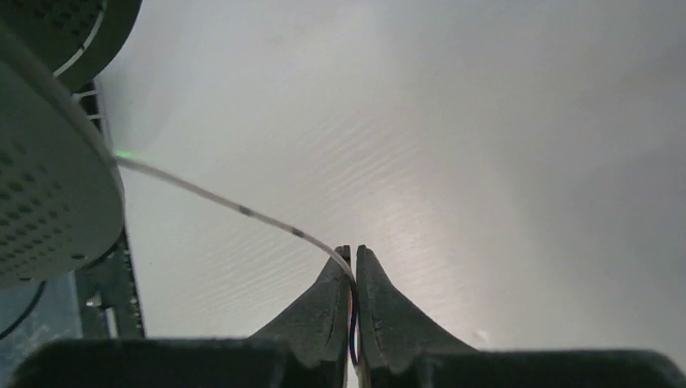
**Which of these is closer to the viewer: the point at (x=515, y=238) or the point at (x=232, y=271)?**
The point at (x=515, y=238)

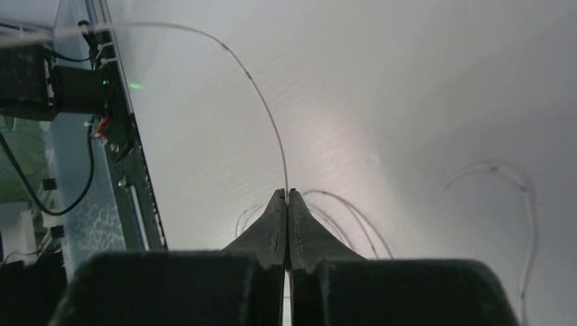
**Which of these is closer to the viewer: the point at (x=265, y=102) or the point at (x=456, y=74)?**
The point at (x=456, y=74)

